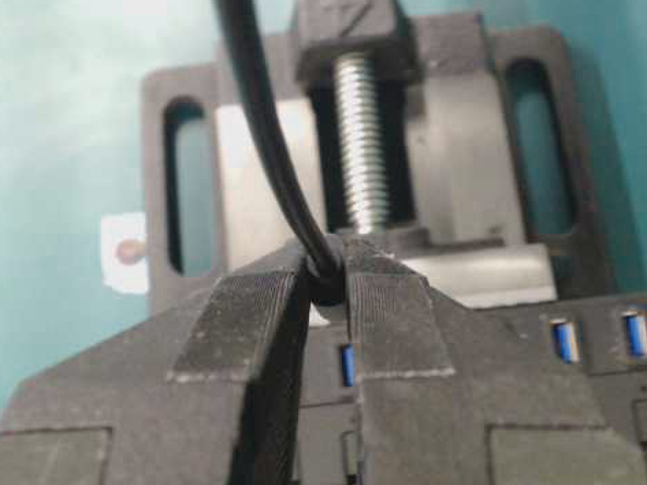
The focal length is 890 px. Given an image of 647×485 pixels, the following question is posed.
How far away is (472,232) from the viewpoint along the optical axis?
291 mm

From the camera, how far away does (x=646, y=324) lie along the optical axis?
0.252m

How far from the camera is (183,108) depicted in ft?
1.124

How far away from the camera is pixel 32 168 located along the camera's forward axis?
0.340m

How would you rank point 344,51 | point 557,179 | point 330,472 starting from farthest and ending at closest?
point 557,179 > point 344,51 > point 330,472

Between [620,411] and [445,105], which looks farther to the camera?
[445,105]

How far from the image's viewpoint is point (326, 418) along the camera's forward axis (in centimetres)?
25.1

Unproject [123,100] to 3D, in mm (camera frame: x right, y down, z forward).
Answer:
(-77, -55, 345)

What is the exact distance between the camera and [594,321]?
255mm

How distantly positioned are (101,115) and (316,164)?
96 mm

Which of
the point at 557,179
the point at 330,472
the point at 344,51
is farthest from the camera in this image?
the point at 557,179

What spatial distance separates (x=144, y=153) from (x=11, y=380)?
0.307 ft

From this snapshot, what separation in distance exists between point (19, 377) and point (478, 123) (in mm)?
183

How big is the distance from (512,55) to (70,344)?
19.3 cm

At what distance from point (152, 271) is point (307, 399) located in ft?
0.301

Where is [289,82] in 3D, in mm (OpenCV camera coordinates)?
(-12, -56, 313)

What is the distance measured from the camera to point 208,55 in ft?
1.138

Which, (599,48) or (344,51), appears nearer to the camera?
(344,51)

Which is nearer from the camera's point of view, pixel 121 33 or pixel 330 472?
pixel 330 472

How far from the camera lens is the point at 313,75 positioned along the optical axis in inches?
12.11

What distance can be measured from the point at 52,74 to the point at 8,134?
2.9cm

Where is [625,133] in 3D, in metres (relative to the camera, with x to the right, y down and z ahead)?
(0.113, -0.041, 0.327)

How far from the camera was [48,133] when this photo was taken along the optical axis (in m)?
0.343
